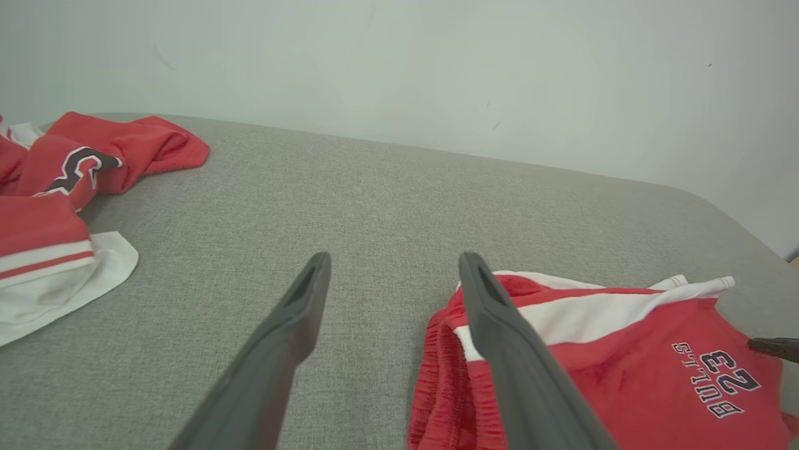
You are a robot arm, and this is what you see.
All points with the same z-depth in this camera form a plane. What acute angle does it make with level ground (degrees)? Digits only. 48
